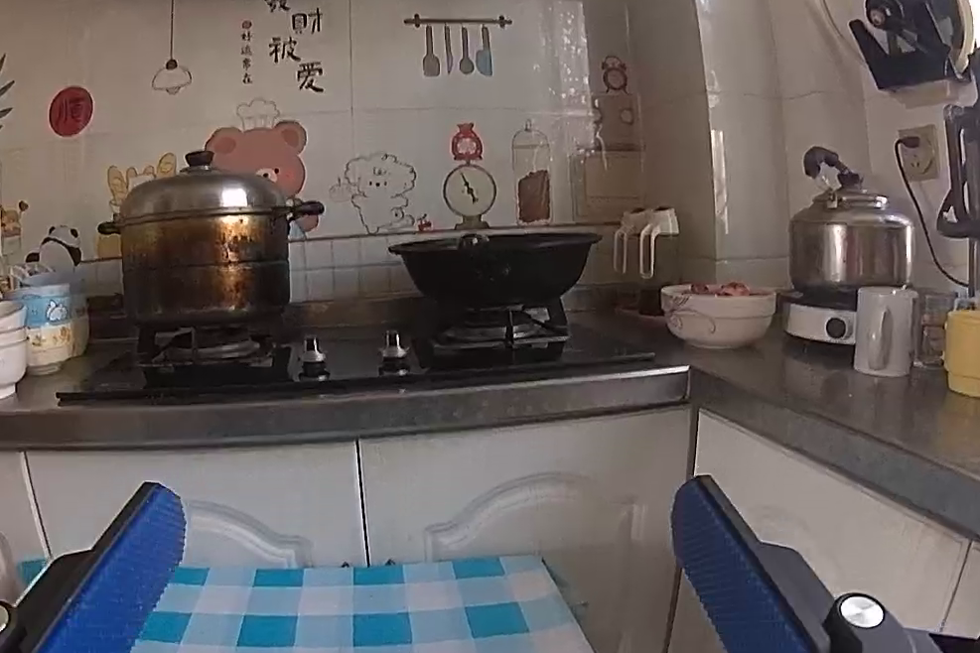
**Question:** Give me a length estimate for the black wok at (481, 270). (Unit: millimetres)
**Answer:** 252 mm.

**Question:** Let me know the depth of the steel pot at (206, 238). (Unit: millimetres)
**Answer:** 758 mm.

